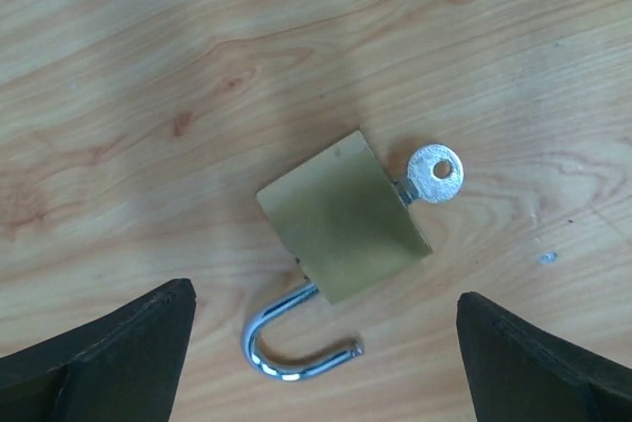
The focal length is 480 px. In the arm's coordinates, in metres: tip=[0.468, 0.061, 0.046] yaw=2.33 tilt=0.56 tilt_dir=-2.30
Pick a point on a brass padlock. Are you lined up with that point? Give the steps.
Brass padlock: at (336, 203)
Spot straight below the gripper: (326, 277)
Error right in the image ≈ 0.003 m
Error up in the image ≈ 0.025 m
Image right, in the arm's axes = (cos(yaw), sin(yaw)) = (cos(2.33), sin(2.33)) = (-0.688, 0.725)
Image up, in the arm's axes = (-sin(yaw), cos(yaw)) = (-0.725, -0.688)
Move = error right × image right + error up × image up = 0.003 × (-0.688, 0.725) + 0.025 × (-0.725, -0.688) = (-0.020, -0.015) m
Target = tip + move = (0.468, 0.061) + (-0.020, -0.015) = (0.448, 0.046) m
Distance to move = √((-0.020)² + (-0.015)²) = 0.025 m
Lined up (within 0.02 m)? 0.025 ≥ 0.02, so no
